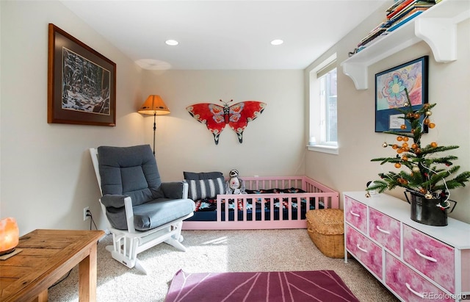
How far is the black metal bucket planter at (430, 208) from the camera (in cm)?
117.9
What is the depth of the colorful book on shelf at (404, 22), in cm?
133.7
